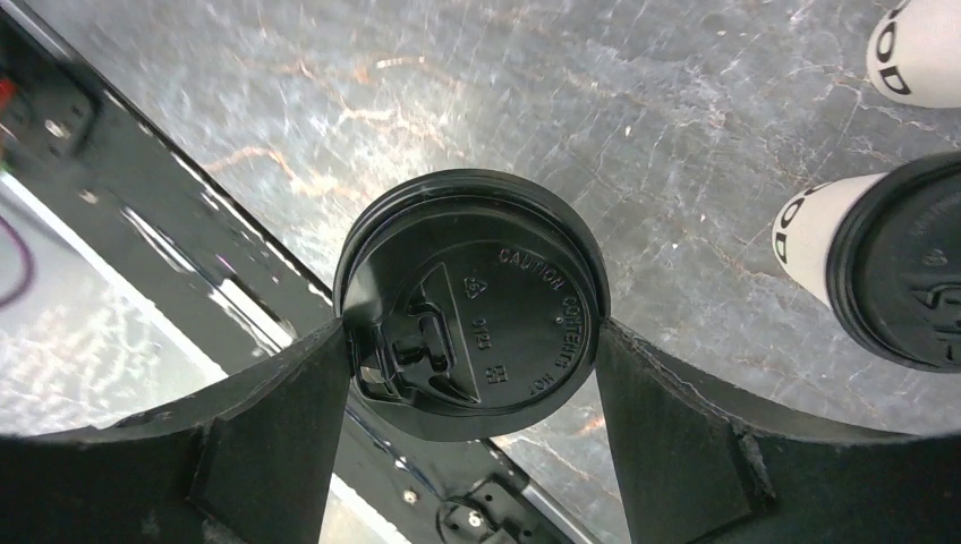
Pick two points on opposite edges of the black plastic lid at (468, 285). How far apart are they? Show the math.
Actual size ~ 8.5 cm
Edges: (440, 172), (505, 432)
Size in pixels = sqrt((505 - 440)**2 + (432 - 172)**2) = 268 px
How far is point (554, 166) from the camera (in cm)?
32.1
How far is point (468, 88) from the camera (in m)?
0.321
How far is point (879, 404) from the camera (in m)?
0.312
